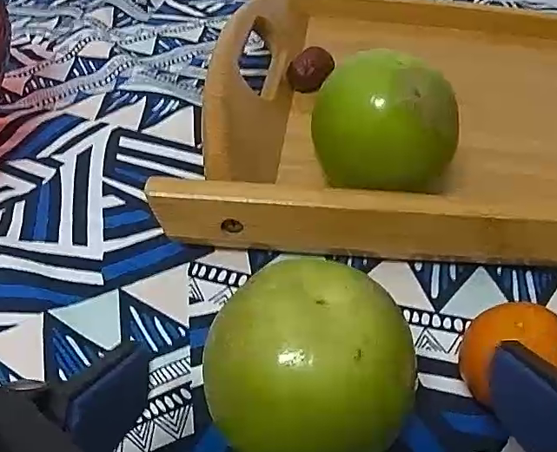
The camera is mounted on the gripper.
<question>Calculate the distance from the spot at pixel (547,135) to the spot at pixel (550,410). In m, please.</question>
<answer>0.222</answer>
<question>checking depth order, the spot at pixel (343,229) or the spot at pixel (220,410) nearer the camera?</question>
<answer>spot at pixel (220,410)</answer>
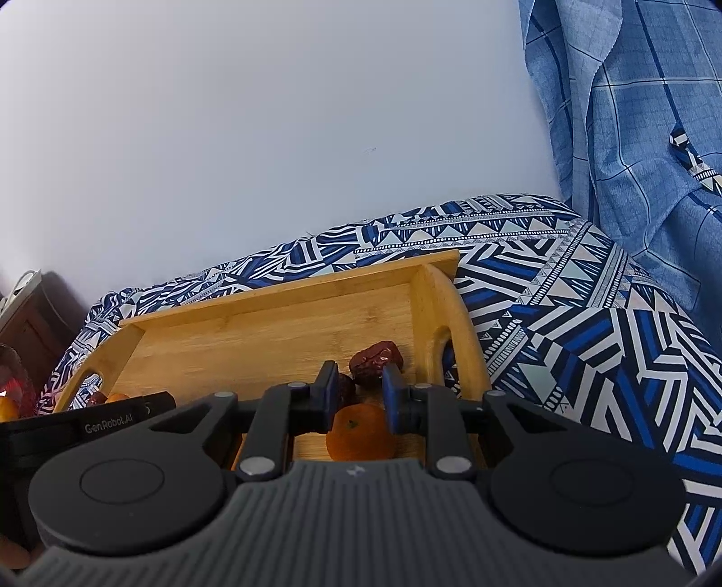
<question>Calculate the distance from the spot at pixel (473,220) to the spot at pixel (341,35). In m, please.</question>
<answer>0.273</answer>
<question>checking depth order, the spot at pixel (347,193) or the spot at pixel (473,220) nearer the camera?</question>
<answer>spot at pixel (473,220)</answer>
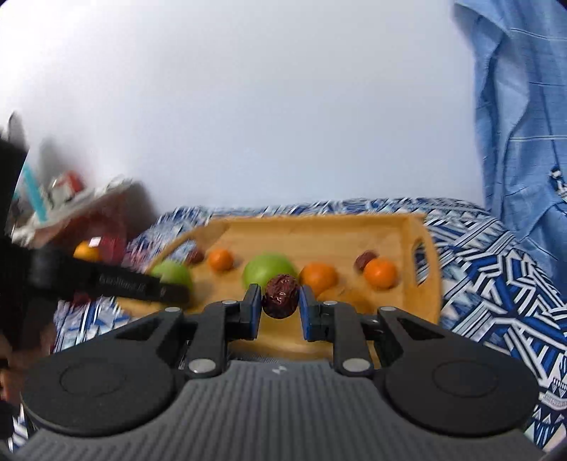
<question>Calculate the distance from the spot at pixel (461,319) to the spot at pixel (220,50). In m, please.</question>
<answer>0.666</answer>
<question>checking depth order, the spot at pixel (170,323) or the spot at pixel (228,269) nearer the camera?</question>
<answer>spot at pixel (170,323)</answer>
